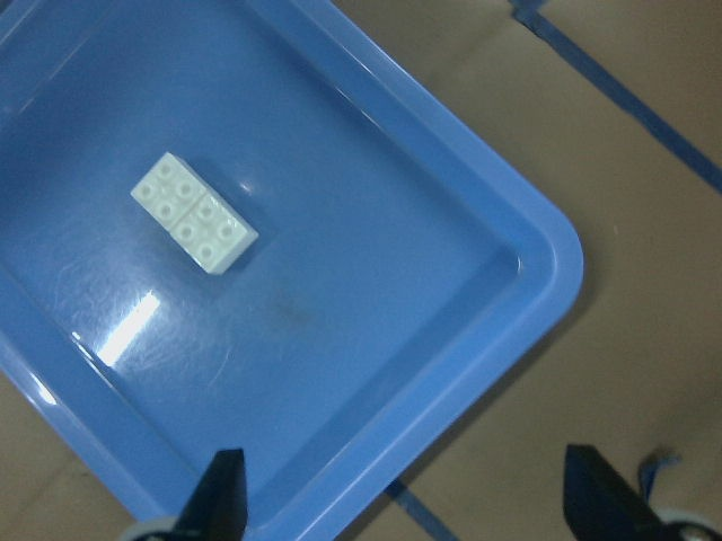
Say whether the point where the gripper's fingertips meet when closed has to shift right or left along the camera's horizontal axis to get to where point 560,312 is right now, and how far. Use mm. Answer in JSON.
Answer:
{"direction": "right", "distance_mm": 80}

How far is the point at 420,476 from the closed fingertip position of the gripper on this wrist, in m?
0.14

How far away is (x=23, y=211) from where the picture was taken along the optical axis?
317mm

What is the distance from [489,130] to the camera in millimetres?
288

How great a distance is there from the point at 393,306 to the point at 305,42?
6.10 inches

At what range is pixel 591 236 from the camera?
277 mm

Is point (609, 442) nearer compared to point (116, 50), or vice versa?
point (609, 442)

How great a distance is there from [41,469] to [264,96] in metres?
0.26

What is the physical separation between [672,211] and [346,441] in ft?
0.70

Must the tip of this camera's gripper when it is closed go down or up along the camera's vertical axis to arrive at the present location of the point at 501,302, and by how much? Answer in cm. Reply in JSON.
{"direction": "up", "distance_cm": 4.1}

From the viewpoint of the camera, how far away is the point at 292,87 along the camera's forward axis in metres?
0.30

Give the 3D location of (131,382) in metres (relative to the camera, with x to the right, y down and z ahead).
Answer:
(-0.138, 0.068, 0.305)

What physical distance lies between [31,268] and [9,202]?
0.144 ft

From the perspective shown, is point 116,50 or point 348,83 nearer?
point 348,83

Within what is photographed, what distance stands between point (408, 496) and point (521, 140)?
204 mm

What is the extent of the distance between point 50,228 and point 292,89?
0.555 ft

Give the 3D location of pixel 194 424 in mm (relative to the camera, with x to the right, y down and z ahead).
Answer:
(-99, 90, 299)

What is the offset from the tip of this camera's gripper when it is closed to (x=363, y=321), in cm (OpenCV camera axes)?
(-1.3, -3.0, 13.0)

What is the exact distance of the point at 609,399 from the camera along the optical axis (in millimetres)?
272

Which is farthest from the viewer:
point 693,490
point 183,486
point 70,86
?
point 70,86

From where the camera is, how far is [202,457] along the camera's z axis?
29.8 cm

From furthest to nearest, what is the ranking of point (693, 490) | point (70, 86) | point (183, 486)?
point (70, 86), point (183, 486), point (693, 490)

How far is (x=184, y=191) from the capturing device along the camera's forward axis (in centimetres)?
28.2

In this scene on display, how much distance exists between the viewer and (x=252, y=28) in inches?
11.96

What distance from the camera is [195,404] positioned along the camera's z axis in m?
0.30

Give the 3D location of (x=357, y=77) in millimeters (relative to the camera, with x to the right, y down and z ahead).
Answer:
(-6, -101, 277)

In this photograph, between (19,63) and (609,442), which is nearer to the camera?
(609,442)
